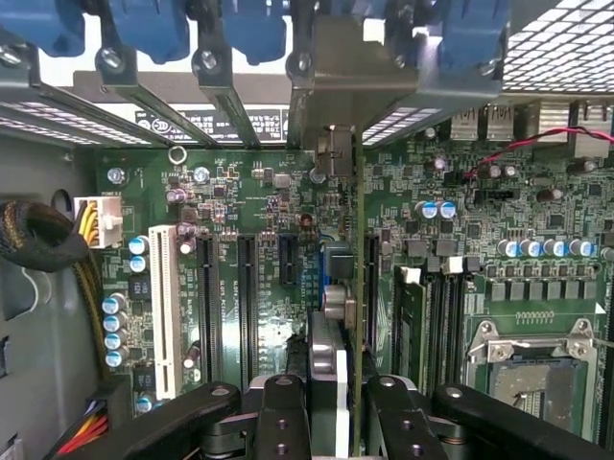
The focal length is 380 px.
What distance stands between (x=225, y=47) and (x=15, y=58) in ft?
0.141

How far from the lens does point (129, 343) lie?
0.193 metres

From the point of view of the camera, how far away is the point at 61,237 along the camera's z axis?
147 mm

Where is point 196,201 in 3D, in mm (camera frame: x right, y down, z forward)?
(-55, -16, 189)

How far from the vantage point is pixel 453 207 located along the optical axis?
0.189 metres

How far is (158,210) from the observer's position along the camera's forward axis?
0.188 metres

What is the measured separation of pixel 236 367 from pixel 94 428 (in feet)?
0.224

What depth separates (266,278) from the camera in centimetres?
19.5

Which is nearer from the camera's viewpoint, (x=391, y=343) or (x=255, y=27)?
(x=255, y=27)

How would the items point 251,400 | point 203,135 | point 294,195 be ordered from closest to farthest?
point 251,400 < point 203,135 < point 294,195

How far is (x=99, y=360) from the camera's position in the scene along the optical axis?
0.628 feet

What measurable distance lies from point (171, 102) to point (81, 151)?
4.31 inches

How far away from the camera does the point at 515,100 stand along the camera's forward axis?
16.5 cm

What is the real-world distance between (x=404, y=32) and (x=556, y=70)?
84mm

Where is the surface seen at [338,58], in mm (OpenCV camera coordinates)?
(7, -38, 81)

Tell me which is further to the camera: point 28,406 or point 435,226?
point 435,226

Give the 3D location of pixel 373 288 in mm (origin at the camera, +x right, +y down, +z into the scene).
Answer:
(34, 28, 192)

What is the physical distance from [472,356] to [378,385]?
0.122 metres

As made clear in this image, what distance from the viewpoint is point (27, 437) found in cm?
14.7

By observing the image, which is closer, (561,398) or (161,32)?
(161,32)

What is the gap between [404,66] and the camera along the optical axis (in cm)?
8.2

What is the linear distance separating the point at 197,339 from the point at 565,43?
0.191m

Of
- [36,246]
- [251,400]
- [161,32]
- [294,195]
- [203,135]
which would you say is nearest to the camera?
[161,32]
